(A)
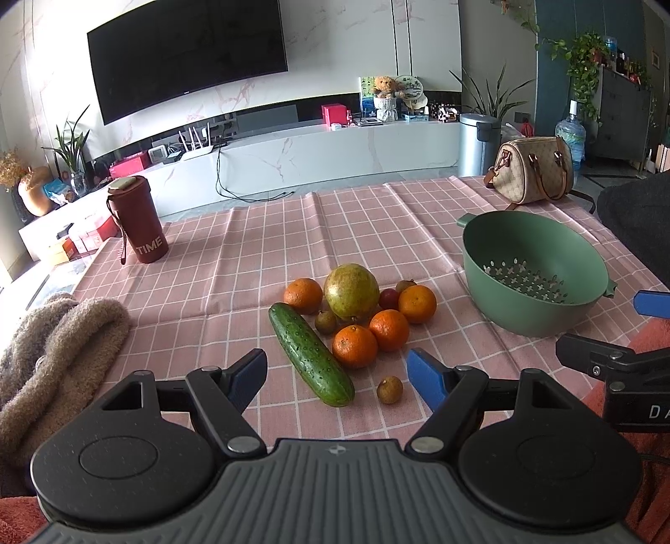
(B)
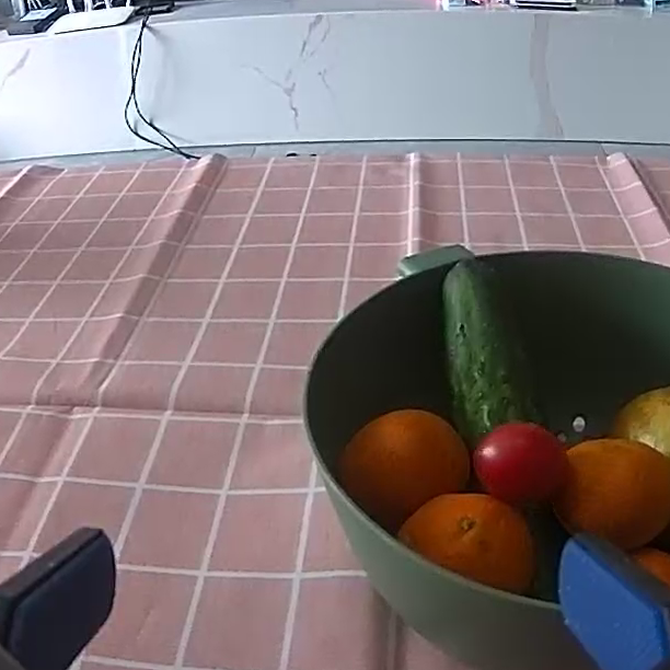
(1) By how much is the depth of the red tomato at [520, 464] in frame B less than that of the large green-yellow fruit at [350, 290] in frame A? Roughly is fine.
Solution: 0.08m
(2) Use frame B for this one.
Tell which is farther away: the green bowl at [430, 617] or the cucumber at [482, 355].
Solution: the cucumber
